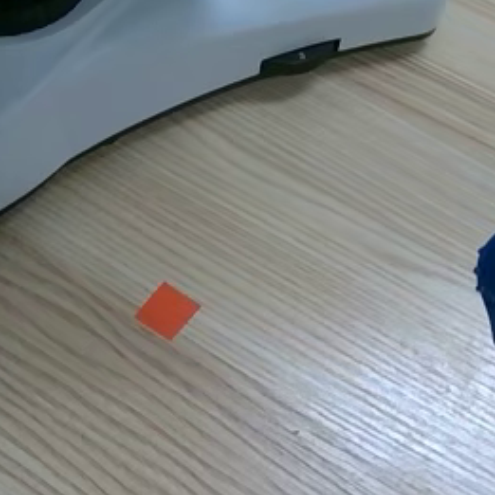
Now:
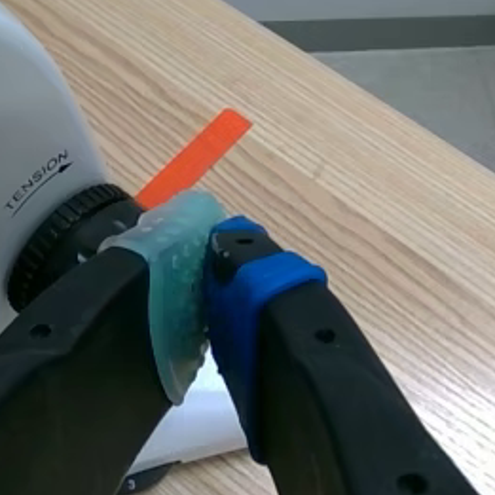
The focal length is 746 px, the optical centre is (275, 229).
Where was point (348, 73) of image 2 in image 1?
hidden
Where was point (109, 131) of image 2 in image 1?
out of view
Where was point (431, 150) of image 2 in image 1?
out of view
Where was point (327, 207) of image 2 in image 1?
out of view
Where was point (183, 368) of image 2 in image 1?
on the gripper
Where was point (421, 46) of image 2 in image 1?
out of view
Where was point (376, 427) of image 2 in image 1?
on the gripper
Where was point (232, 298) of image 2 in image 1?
on the gripper
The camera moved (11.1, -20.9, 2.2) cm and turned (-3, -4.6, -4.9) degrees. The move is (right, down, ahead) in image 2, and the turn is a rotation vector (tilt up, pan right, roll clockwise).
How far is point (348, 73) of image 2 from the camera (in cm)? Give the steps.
In image 1: hidden, so can't triangulate
Depth ≈ 141.2 cm
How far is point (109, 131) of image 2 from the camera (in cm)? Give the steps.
In image 1: out of view, so can't triangulate
Depth ≈ 43.1 cm
